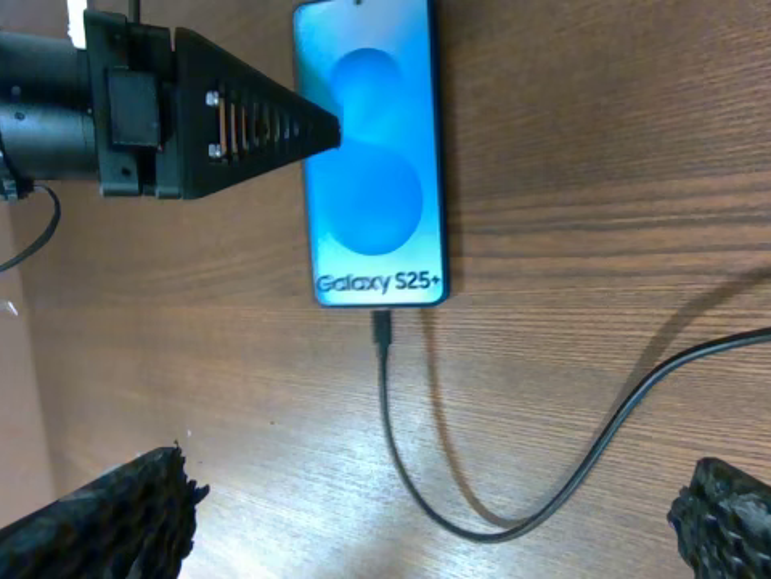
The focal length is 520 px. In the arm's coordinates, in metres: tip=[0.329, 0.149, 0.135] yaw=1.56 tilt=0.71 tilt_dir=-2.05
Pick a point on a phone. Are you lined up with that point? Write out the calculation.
Phone: at (367, 47)
Where the gripper would land if lowered vertically: (665, 339)
Error right in the picture ≈ -0.145 m
Error up in the picture ≈ 0.133 m
Picture right, in the arm's axes = (cos(yaw), sin(yaw)) = (cos(1.56), sin(1.56)) = (0.011, 1.000)
Picture up, in the arm's axes = (-sin(yaw), cos(yaw)) = (-1.000, 0.011)
Move = error right · picture right + error up · picture up = -0.145 · (0.011, 1.000) + 0.133 · (-1.000, 0.011) = (-0.135, -0.144) m
Goal = tip + move = (0.329, 0.149) + (-0.135, -0.144) = (0.194, 0.005) m
Distance to move = √((-0.135)² + (-0.144)²) = 0.197 m
Lined up (within 0.02 m)? 0.197 ≥ 0.02, so no
